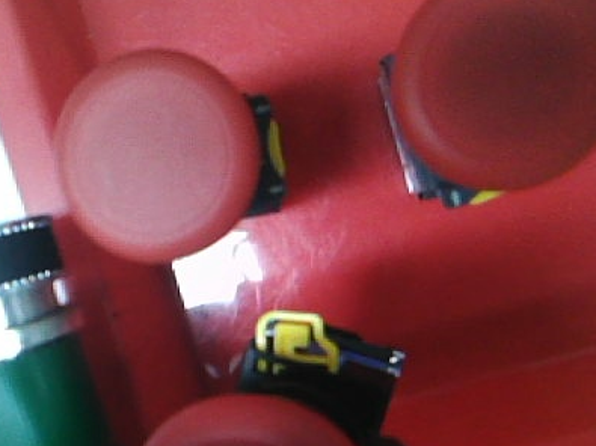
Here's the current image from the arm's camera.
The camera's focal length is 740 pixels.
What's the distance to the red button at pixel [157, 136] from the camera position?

133 millimetres

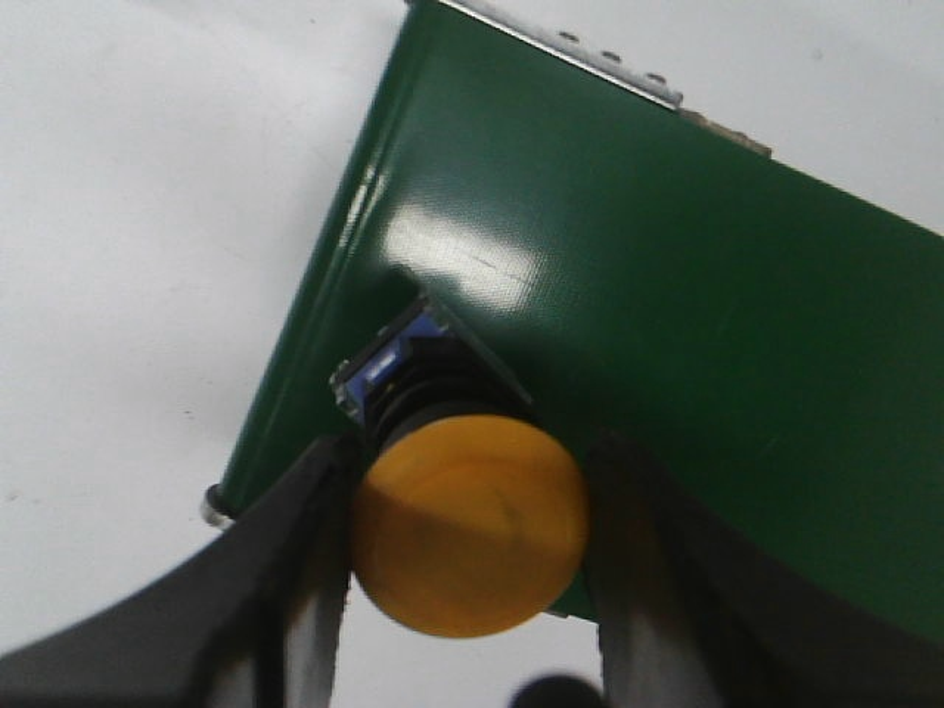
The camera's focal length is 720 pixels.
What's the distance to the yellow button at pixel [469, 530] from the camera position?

109 millimetres

